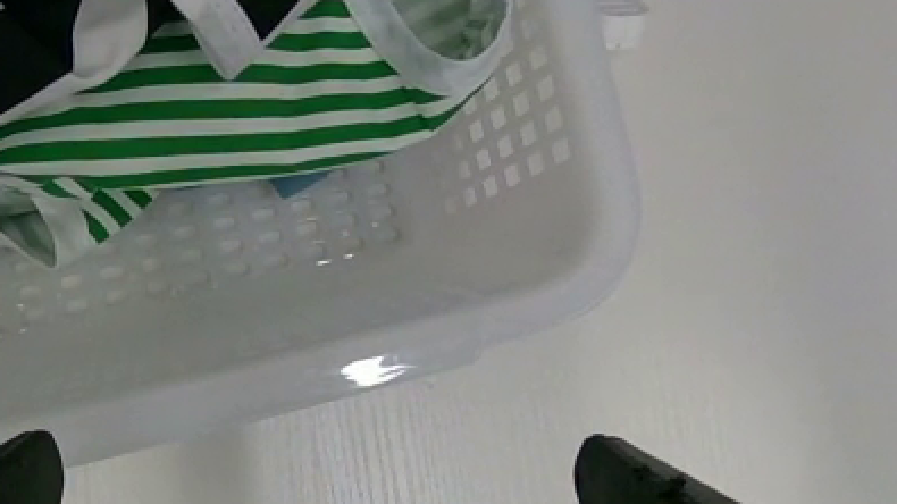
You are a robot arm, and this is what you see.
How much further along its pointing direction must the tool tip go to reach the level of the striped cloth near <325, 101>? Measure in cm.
Ignoring sideways offset, the striped cloth near <325, 101> is ahead of the fingertips along the approach axis by 14.1 cm.
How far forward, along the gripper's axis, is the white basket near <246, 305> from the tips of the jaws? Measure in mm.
Counting only the direction the gripper points, the white basket near <246, 305> is ahead of the jaw tips by 155 mm.
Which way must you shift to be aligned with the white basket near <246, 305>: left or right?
With the gripper as reference, the white basket near <246, 305> sits to the left.
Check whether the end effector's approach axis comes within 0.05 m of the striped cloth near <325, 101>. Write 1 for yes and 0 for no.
1
